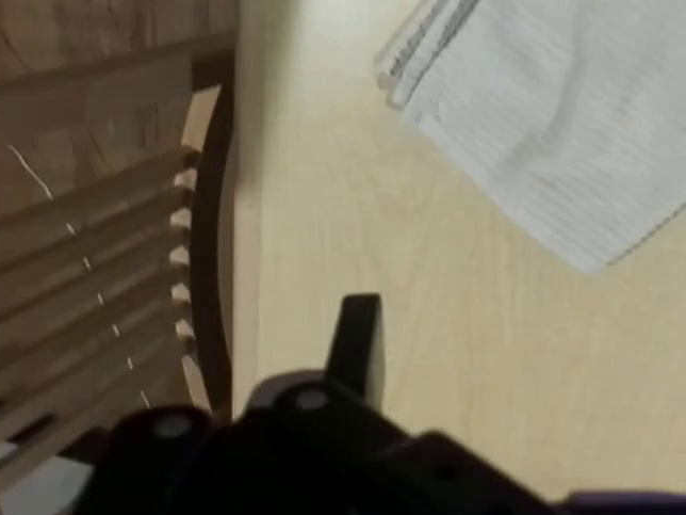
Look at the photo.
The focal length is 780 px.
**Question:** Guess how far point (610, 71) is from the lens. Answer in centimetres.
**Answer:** 40.2

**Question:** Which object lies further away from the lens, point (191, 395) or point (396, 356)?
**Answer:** point (191, 395)

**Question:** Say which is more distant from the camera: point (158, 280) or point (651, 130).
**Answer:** point (158, 280)

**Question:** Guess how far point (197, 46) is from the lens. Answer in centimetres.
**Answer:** 74.5

